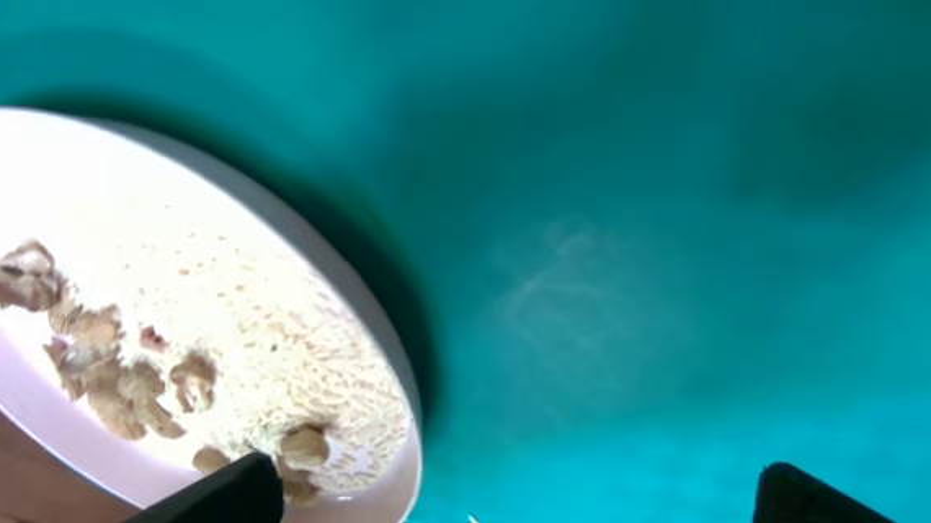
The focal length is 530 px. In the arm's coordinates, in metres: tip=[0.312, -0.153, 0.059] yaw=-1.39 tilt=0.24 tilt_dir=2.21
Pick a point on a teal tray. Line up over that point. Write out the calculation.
Teal tray: pixel (675, 205)
Spot straight below the gripper: (564, 300)
Gap right in the picture ≈ 0.025 m
Gap up in the picture ≈ 0.031 m
Picture right, in the arm's axes = (cos(yaw), sin(yaw)) = (cos(-1.39), sin(-1.39)) = (0.180, -0.984)
Picture up, in the arm's axes = (-sin(yaw), cos(yaw)) = (0.984, 0.180)
Move = gap right * picture right + gap up * picture up = 0.025 * (0.180, -0.984) + 0.031 * (0.984, 0.180) = (0.035, -0.019) m
Target = tip + move = (0.312, -0.153) + (0.035, -0.019) = (0.347, -0.172) m
Length of the move = sqrt(0.035^2 + (-0.019)^2) = 0.040 m
Lined up to begin with (within 0.02 m)? 0.040 >= 0.02, so no
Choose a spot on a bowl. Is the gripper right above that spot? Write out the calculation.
Bowl: pixel (66, 157)
Spot straight below the gripper: (564, 300)
Gap right in the picture ≈ -0.143 m
Gap up in the picture ≈ 0.032 m
Picture right, in the arm's axes = (cos(yaw), sin(yaw)) = (cos(-1.39), sin(-1.39)) = (0.180, -0.984)
Picture up, in the arm's axes = (-sin(yaw), cos(yaw)) = (0.984, 0.180)
Move = gap right * picture right + gap up * picture up = -0.143 * (0.180, -0.984) + 0.032 * (0.984, 0.180) = (0.006, 0.146) m
Target = tip + move = (0.312, -0.153) + (0.006, 0.146) = (0.318, -0.007) m
Length of the move = sqrt(0.006^2 + 0.146^2) = 0.146 m
Lined up (within 0.02 m)? 0.146 >= 0.02, so no
